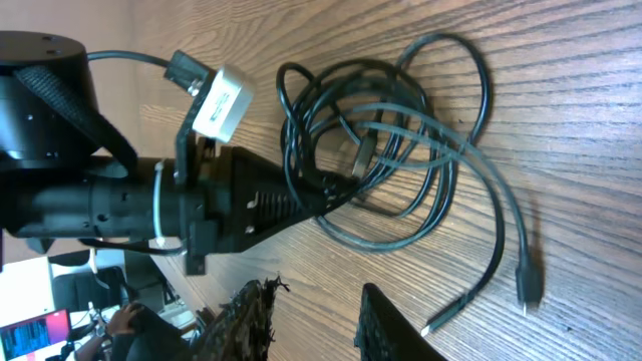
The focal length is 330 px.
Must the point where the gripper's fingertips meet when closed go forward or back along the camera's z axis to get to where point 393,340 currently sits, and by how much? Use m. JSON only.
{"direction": "back", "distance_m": 0.033}

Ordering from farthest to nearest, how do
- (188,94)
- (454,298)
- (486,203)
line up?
(188,94), (454,298), (486,203)

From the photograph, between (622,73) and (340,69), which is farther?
(340,69)

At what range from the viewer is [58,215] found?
195 mm

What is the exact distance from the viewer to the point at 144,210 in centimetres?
20.6

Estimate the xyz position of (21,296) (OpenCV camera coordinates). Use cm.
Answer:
(-268.7, 106.3, 292.3)

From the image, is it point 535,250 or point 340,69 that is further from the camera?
point 340,69

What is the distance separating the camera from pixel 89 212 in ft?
0.654

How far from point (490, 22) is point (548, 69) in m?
0.045

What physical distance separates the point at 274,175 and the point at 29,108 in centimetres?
13.8

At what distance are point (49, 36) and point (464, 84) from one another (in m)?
0.246

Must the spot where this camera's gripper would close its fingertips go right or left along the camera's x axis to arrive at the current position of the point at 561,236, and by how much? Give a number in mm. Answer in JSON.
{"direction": "right", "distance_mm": 134}

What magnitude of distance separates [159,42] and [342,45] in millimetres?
527

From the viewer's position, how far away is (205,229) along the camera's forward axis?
20.9 centimetres

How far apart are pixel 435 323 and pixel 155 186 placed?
0.723ft

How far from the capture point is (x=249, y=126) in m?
0.419

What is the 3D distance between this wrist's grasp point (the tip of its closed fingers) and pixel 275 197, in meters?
0.145

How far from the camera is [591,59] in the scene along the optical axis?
160mm

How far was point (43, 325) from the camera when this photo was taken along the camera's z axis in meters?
2.483

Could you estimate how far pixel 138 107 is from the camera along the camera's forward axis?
0.834 metres

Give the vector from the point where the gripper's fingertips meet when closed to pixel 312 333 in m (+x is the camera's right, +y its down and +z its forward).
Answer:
(-0.006, 0.137, 0.267)

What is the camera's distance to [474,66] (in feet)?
0.661

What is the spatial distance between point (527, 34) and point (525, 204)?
9.6 cm

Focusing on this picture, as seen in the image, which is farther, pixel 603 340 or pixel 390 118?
pixel 390 118

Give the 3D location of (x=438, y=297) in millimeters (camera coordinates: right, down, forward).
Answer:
(89, 87, 238)

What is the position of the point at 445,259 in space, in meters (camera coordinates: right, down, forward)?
(0.091, 0.057, 0.231)

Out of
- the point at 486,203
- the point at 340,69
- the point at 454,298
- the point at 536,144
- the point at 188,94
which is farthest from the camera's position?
the point at 188,94
